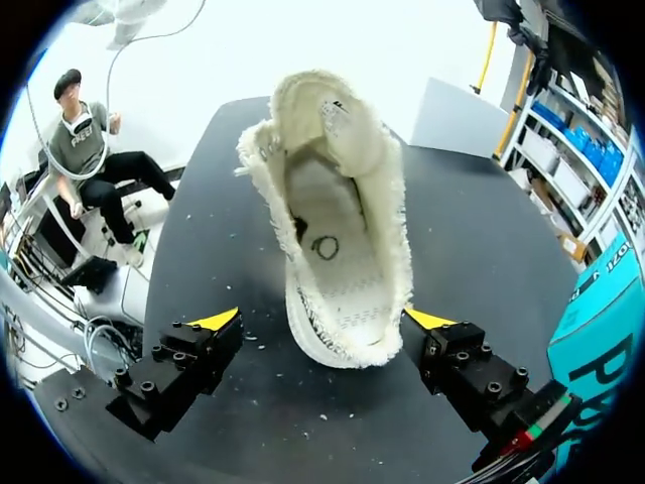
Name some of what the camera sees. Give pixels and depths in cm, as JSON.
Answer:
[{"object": "sneaker", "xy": [338, 212], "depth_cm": 20.0}]

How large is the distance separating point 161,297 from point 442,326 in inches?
7.94

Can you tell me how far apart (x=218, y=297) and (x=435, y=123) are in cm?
41.9

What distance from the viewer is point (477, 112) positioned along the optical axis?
0.29 metres

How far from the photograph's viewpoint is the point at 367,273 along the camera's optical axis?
158 mm

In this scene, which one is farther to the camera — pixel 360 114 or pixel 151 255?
pixel 151 255

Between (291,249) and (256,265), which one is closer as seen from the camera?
(291,249)

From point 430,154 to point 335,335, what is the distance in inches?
14.55

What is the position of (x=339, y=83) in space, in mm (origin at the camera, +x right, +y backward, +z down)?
(10, -110, -100)

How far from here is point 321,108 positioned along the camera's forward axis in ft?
0.44

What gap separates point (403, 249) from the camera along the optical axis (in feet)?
0.40

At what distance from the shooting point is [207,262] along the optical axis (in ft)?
0.55

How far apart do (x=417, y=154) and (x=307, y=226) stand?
0.26 metres

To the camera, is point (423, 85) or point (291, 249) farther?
point (423, 85)

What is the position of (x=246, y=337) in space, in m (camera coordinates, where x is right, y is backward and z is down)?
(-0.054, -0.131, 0.068)

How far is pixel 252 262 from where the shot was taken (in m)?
0.17

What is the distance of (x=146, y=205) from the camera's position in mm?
1228

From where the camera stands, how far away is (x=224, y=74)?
95.0cm
